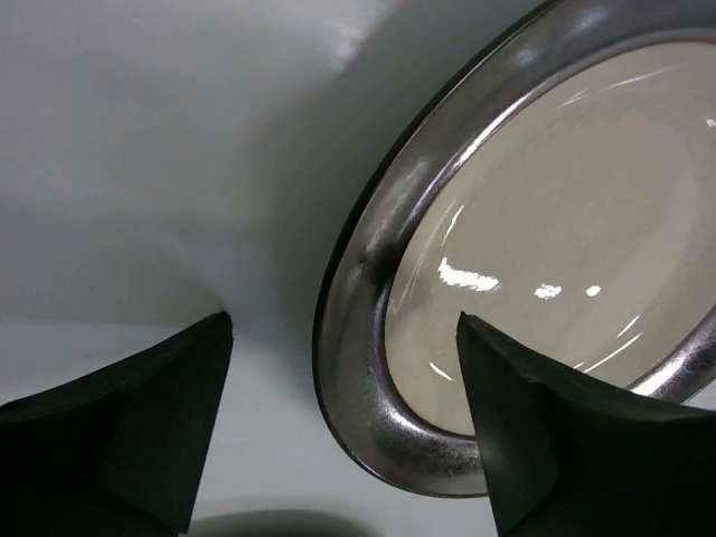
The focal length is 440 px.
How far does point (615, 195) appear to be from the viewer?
0.168m

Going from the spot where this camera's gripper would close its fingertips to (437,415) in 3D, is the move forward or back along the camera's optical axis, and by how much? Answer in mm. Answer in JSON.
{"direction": "forward", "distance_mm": 44}

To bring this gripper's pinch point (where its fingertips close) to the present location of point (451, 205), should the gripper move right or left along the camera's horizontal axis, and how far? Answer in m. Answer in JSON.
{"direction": "right", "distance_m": 0.036}

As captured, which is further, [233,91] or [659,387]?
[659,387]

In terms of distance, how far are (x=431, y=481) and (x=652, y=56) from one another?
179 millimetres

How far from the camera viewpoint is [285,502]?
8.41 inches

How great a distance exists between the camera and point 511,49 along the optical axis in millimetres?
110

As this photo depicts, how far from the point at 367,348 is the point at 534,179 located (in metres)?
0.082

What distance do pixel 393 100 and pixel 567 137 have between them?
64 millimetres

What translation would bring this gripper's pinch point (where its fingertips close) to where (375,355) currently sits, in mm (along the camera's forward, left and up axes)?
(2, -11, -11)

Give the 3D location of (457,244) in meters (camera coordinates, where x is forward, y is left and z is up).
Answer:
(0.157, -0.034, 0.009)

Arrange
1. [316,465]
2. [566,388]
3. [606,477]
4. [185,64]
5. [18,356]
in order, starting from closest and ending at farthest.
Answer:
1. [606,477]
2. [566,388]
3. [185,64]
4. [18,356]
5. [316,465]

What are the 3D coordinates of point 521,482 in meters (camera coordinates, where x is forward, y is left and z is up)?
(0.091, -0.034, -0.045)

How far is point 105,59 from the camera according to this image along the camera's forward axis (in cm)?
9.9

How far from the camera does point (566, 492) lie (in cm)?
7.2

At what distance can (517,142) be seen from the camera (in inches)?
5.50

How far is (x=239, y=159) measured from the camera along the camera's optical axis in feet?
0.393

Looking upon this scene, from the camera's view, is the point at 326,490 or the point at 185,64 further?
the point at 326,490

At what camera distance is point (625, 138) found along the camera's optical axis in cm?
15.4

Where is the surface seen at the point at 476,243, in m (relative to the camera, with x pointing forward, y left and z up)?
(0.159, -0.041, 0.009)

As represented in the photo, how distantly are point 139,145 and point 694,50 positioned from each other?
169 mm

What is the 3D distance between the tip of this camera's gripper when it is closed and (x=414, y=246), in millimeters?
36

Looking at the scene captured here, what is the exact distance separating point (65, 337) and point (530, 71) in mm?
155

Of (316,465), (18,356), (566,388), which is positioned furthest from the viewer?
(316,465)

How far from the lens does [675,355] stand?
0.216m

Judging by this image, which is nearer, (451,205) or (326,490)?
(451,205)

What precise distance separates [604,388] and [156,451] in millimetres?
94
